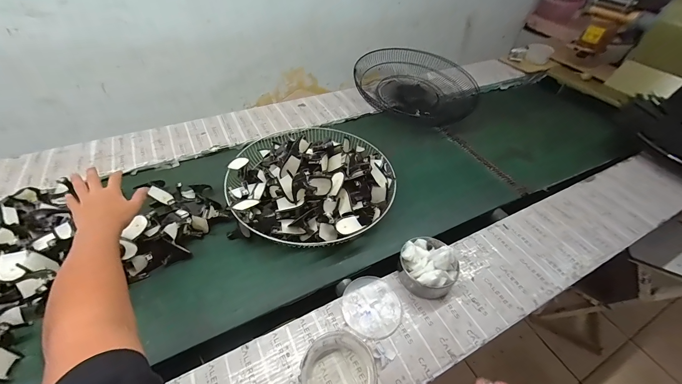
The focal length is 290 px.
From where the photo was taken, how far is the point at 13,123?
1.445 meters

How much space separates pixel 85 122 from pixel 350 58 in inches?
64.09

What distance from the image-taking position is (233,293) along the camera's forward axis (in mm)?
603

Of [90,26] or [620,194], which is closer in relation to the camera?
[620,194]

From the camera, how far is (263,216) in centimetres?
62.7

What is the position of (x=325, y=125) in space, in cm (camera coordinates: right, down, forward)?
(-5.8, -24.2, 104.0)

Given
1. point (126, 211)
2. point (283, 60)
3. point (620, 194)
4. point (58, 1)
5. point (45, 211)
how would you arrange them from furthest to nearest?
point (283, 60) → point (58, 1) → point (620, 194) → point (45, 211) → point (126, 211)

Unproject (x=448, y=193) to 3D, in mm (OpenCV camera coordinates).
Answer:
(338, 5, 896)

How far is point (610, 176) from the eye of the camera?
900 mm

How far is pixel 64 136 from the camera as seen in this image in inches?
61.26

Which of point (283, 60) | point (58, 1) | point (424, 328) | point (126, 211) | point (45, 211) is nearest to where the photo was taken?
point (126, 211)

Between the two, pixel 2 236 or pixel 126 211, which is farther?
pixel 2 236

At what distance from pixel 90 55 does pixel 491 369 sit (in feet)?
8.036

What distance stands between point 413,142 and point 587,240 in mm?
521

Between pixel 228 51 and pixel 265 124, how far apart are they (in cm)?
101.4

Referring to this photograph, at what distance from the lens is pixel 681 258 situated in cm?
104.5

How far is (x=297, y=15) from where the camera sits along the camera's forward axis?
171.6cm

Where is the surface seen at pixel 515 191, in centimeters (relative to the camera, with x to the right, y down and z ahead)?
(53.3, -0.2, 87.4)

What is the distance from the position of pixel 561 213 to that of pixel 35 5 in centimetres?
215.5

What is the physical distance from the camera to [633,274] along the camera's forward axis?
3.577 feet

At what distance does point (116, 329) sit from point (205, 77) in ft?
5.910

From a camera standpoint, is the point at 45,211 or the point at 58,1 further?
the point at 58,1

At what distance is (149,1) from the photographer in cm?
141.4
